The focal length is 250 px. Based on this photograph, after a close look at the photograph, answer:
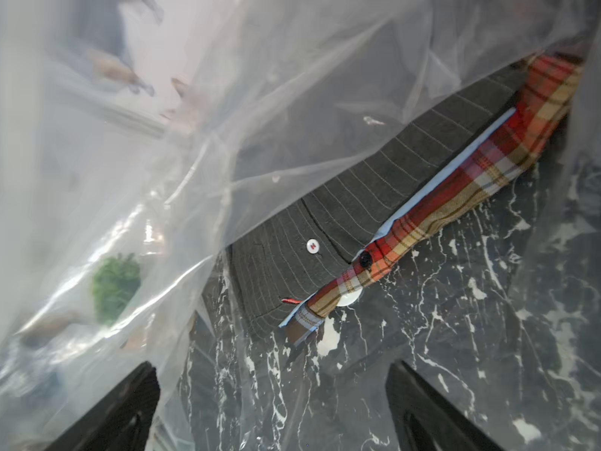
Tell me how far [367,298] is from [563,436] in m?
0.13

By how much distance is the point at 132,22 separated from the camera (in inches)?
17.84

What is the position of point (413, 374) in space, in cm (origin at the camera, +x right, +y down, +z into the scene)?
(3.5, 4.4, 8.3)

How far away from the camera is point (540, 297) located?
0.547 feet

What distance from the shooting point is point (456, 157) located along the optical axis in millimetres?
168

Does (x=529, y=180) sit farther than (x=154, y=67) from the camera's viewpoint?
No

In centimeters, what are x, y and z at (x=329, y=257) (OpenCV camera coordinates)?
(2.1, 2.3, 19.9)

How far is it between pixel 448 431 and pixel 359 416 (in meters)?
0.20

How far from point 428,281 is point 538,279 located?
6.1 centimetres

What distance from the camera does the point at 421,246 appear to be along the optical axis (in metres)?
0.22

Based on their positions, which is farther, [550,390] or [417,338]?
[417,338]

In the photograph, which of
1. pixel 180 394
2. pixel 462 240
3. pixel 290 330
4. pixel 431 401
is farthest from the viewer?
pixel 180 394

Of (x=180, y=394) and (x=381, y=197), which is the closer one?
(x=381, y=197)

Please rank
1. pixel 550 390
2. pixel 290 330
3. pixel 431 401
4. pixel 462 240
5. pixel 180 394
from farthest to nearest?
1. pixel 180 394
2. pixel 290 330
3. pixel 462 240
4. pixel 550 390
5. pixel 431 401

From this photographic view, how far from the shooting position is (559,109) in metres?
0.15

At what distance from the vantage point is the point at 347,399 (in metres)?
0.24

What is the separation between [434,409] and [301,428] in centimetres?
25.2

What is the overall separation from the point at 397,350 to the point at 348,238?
0.331 ft

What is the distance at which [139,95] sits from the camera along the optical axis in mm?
612

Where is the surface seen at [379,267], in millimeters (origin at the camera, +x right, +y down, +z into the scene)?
(60, 31, 205)

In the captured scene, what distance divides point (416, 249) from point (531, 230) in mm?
68

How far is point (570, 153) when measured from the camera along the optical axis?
0.17m

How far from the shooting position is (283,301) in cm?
22.5
